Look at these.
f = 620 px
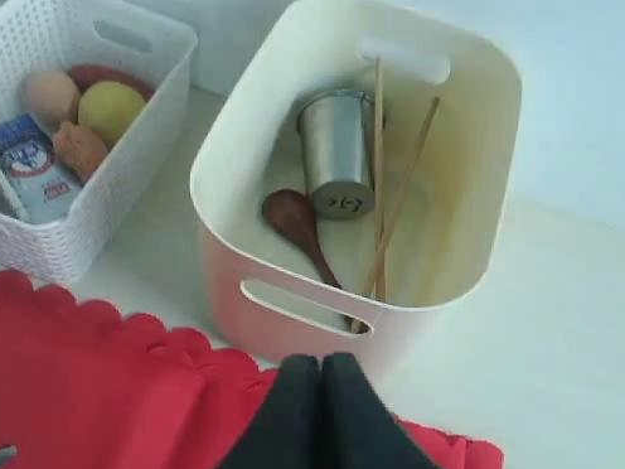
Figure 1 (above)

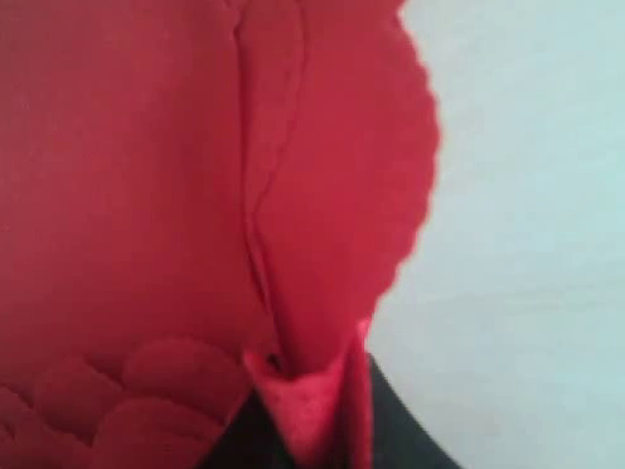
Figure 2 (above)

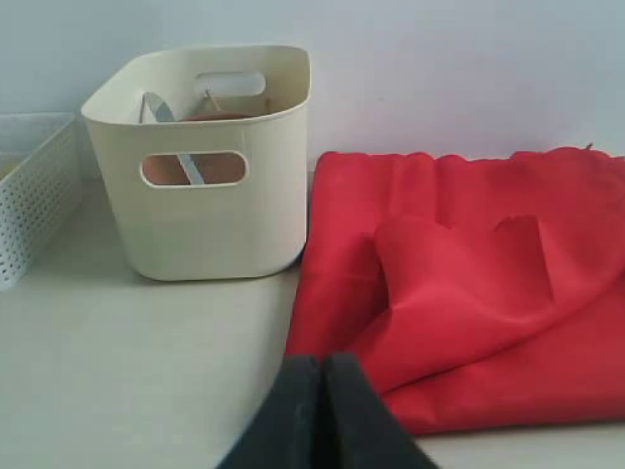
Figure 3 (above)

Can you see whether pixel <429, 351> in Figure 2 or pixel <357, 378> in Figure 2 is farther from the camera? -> pixel <429, 351> in Figure 2
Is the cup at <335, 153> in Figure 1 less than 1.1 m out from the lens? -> yes
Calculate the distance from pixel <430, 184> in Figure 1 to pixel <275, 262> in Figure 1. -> 0.159 m
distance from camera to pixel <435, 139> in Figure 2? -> 0.122 m
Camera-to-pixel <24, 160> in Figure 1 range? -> 0.450 m
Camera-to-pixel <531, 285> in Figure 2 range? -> 0.126 m
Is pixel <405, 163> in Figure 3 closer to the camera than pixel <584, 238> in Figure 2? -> no
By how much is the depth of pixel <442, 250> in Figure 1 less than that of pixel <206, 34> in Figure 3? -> 0.158 m
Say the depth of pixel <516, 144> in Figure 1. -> 0.392 m
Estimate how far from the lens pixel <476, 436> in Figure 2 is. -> 0.139 m
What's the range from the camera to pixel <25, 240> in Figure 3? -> 0.547 m
